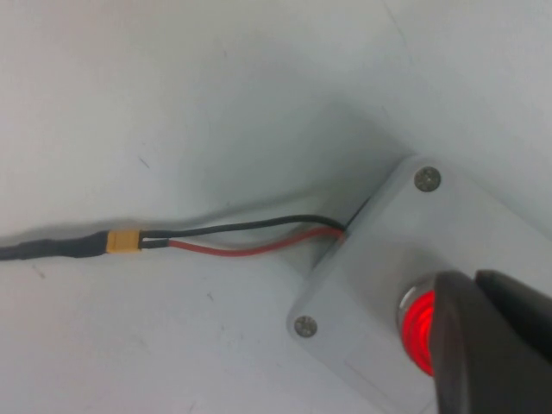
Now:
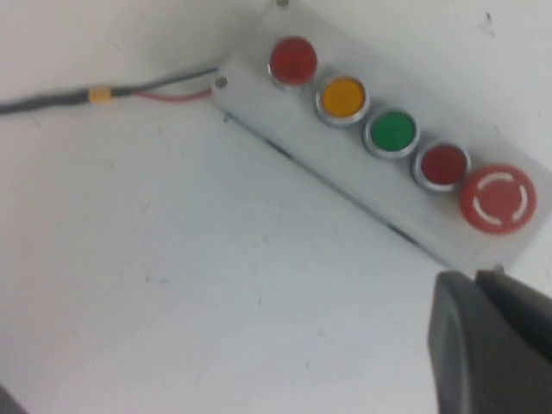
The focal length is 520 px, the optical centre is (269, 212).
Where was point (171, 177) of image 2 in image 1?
[227, 366]
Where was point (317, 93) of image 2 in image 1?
hidden
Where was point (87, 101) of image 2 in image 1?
[104, 251]
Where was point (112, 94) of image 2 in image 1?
[141, 241]
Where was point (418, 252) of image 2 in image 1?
out of view
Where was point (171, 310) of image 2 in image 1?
out of view
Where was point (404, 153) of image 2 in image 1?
out of view
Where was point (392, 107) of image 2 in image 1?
out of view
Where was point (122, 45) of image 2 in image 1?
[155, 163]
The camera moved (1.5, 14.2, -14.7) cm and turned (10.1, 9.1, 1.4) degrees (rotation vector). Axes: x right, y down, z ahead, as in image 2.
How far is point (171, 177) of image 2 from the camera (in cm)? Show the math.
Same point in image 1: (227, 366)
Lens distortion: small
Corrected for the turn = (227, 366) rotated by (-10.1, -9.1, -1.4) degrees = (141, 481)
Parallax in y = 481 - 177 = 304 px
Pixels from centre = 481 - 212 = 269 px
Depth = (focal length * move down - pixels from centre * move ahead) / parallax = (520 * 14.2 - 269 * (-14.7)) / 304 = (7384 - (-3954.3)) / 304 = 11338.3 / 304 = 37.3 cm
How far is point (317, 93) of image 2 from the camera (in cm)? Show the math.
Same point in image 1: hidden, so can't triangulate
Depth ≈ 29.4 cm
